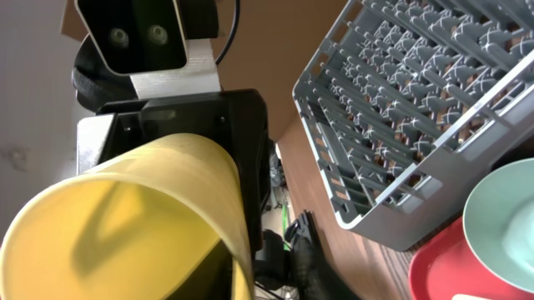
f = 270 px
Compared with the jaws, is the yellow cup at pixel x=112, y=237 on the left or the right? left
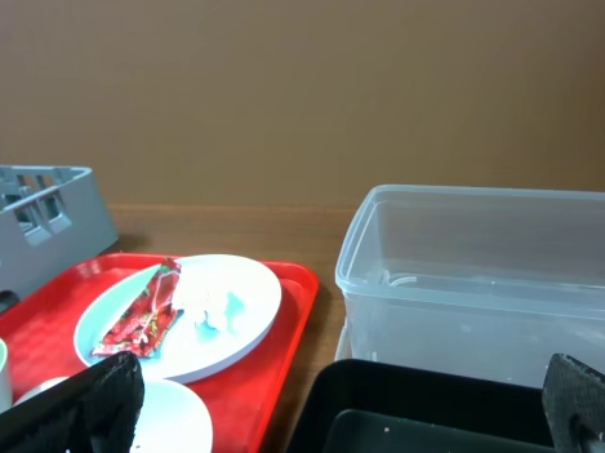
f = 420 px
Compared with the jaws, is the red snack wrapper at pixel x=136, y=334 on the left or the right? left
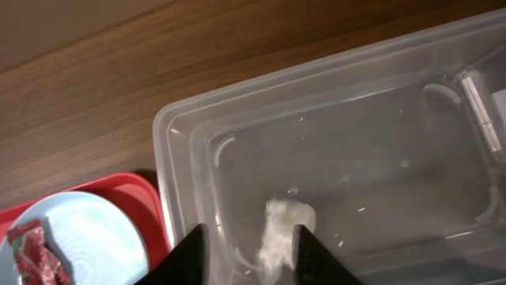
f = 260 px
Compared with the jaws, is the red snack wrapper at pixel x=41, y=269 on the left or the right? left
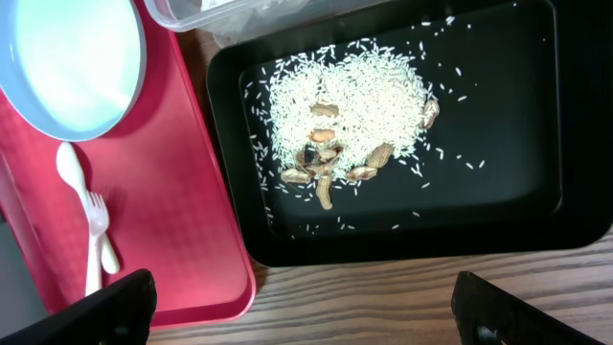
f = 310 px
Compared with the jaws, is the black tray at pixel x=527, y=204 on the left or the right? right
